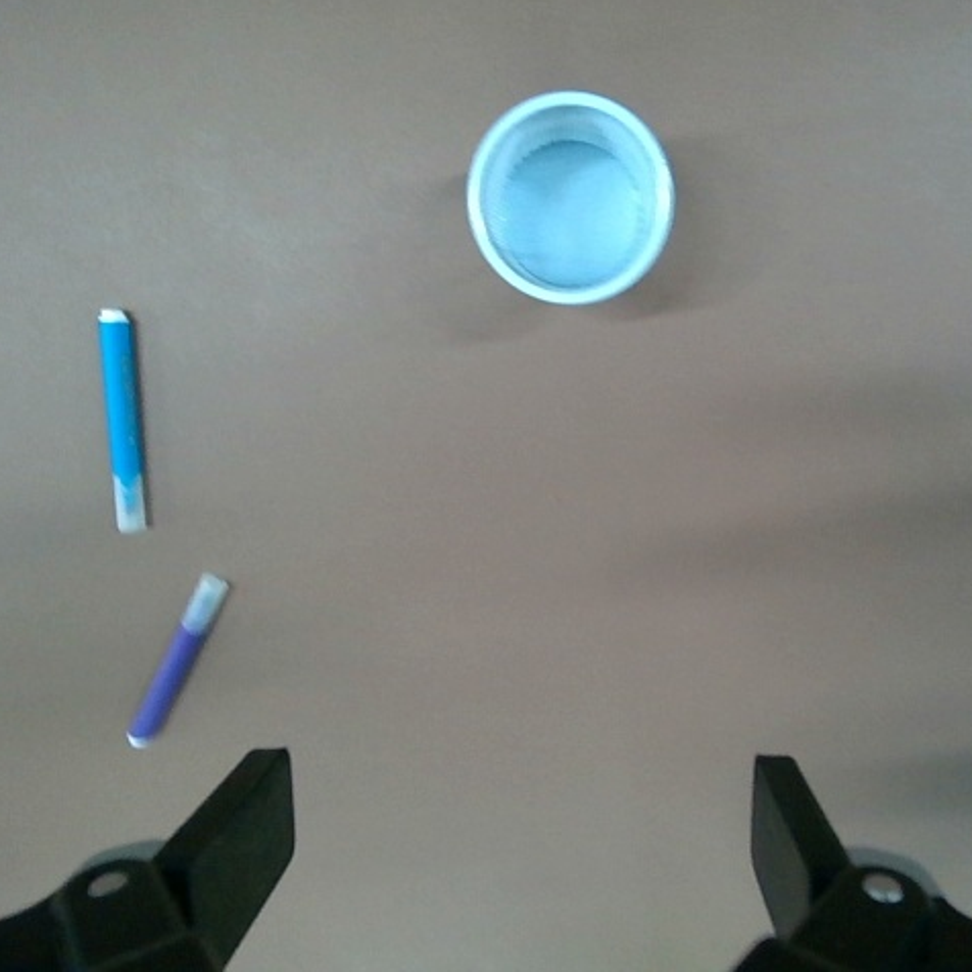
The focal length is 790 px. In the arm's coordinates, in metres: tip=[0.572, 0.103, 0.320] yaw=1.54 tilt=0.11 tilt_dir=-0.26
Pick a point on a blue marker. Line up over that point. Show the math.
Blue marker: at (113, 323)
Going straight down, the gripper lands at: (573, 465)
Offset right in the image ≈ -0.265 m
Offset up in the image ≈ 0.088 m
Image right, in the arm's axes = (cos(yaw), sin(yaw)) = (cos(1.54), sin(1.54)) = (0.031, 1.000)
Image up, in the arm's axes = (-sin(yaw), cos(yaw)) = (-1.000, 0.031)
Move = offset right × image right + offset up × image up = -0.265 × (0.031, 1.000) + 0.088 × (-1.000, 0.031) = (-0.096, -0.262) m
Target = tip + move = (0.572, 0.103) + (-0.096, -0.262) = (0.476, -0.159) m
Distance to move = √((-0.096)² + (-0.262)²) = 0.279 m
Lined up before the move (within 0.02 m)? 0.279 ≥ 0.02, so no
